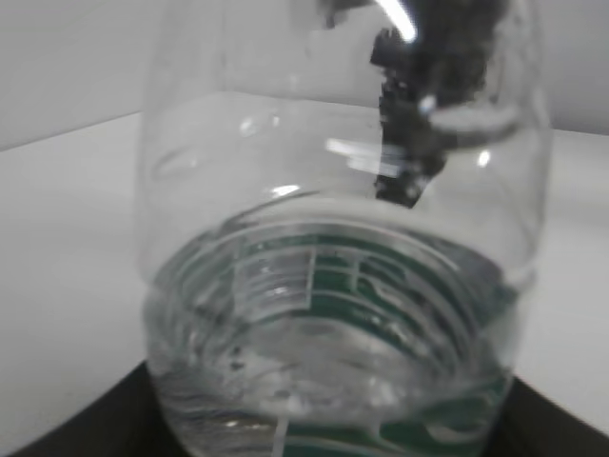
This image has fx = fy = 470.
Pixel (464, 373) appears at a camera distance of 0.09 metres.
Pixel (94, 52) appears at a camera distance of 0.50 metres.
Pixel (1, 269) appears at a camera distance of 0.25 metres.
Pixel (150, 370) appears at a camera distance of 0.09 metres.
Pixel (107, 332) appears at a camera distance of 0.21 metres.
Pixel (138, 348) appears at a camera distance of 0.20 metres.
